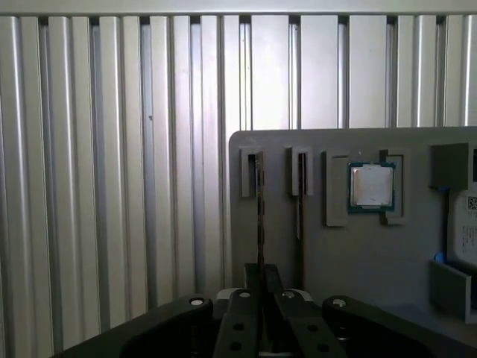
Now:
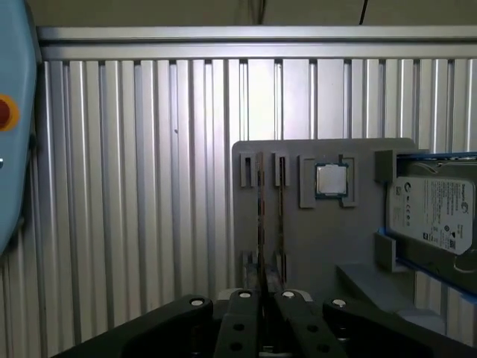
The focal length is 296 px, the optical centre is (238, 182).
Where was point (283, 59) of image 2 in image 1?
[301, 15]
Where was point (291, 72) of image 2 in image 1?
[312, 34]
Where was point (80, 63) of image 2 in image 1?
[11, 19]
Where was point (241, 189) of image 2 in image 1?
[242, 200]
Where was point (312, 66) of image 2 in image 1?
[341, 25]
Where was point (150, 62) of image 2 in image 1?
[113, 19]
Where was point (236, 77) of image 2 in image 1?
[235, 41]
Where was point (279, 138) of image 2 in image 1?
[294, 126]
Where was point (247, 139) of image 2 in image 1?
[251, 128]
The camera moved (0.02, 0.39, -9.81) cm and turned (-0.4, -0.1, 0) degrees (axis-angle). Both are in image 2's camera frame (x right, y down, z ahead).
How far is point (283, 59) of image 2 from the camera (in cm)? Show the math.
In image 1: (301, 15)
Lens distortion: small
Without the rotation = (301, 15) rotated by (0.4, 0.1, 0) degrees = (302, 12)
Parallax in y = 12 - 59 = -47 px
Pixels from centre = 12 - 182 = -170 px
Depth = (focal length · move down - pixels from centre · move ahead) / parallax = (296 · 0.39 - (-170) · (-9.81)) / (-47) = (115.44 - 1667.7) / (-47) = -1552.26 / (-47) = 33.0 cm
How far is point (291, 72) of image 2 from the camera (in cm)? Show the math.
In image 1: (312, 34)
Lens distortion: small
Without the rotation = (312, 34) rotated by (0.4, 0.1, 0) degrees = (313, 31)
Parallax in y = 31 - 72 = -41 px
Pixels from centre = 31 - 182 = -151 px
Depth = (focal length · move down - pixels from centre · move ahead) / parallax = (296 · 0.39 - (-151) · (-9.81)) / (-41) = (115.44 - 1481.31) / (-41) = -1365.87 / (-41) = 33.3 cm
